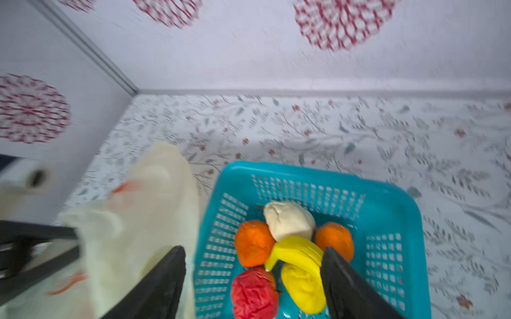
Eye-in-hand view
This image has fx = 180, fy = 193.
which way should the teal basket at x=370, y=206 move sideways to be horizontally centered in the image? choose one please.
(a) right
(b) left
(b) left
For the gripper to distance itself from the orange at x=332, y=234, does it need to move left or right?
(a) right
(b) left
(b) left
